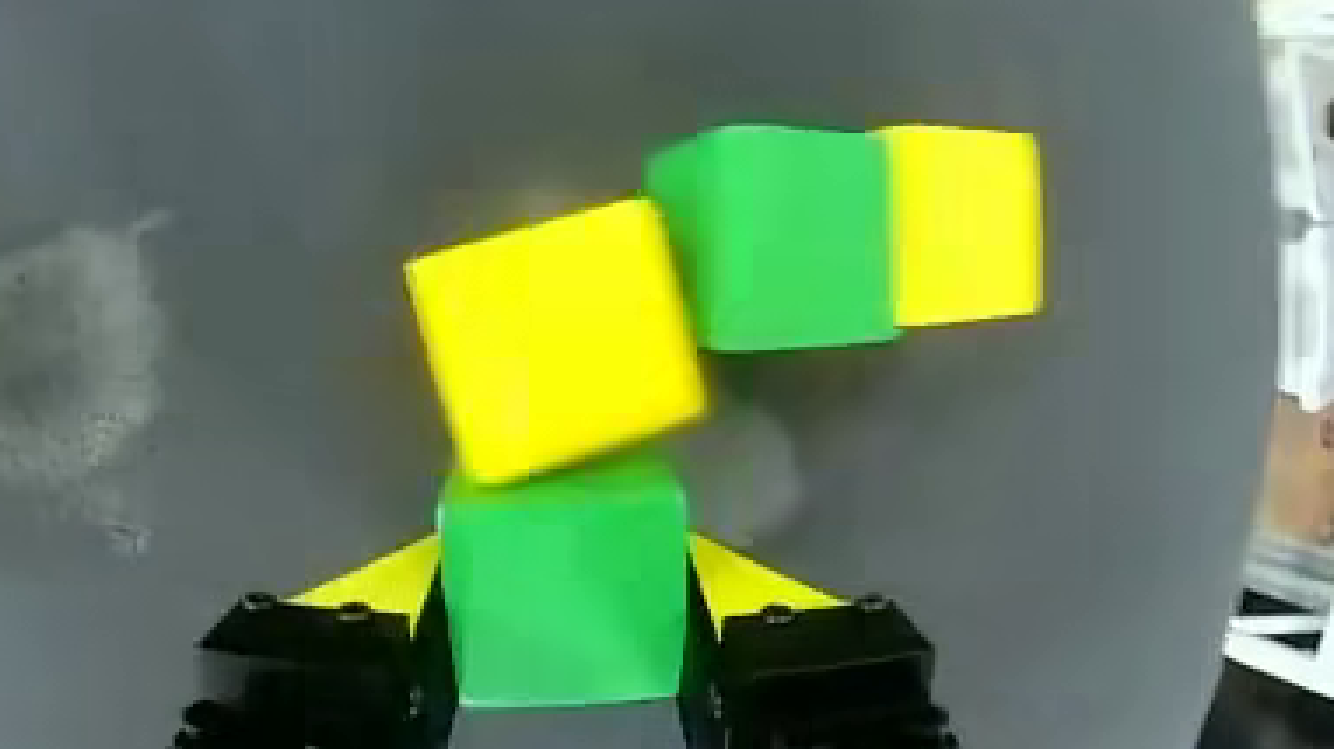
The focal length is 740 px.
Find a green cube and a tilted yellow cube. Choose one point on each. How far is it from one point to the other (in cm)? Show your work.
Green cube: pixel (565, 670), depth ≈ 8.6 cm
Tilted yellow cube: pixel (554, 341), depth ≈ 8.8 cm
Offset in the image plane ≈ 4.3 cm
Depth offset = 8.8 − 8.6 = 0.2 cm
Straight-line distance = √(offset in the image plane² + depth offset²) = √(4.3² + 0.2²) = 4.3 cm
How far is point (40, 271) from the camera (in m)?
0.098
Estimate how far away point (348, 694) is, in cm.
6.5
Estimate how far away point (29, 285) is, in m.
0.097
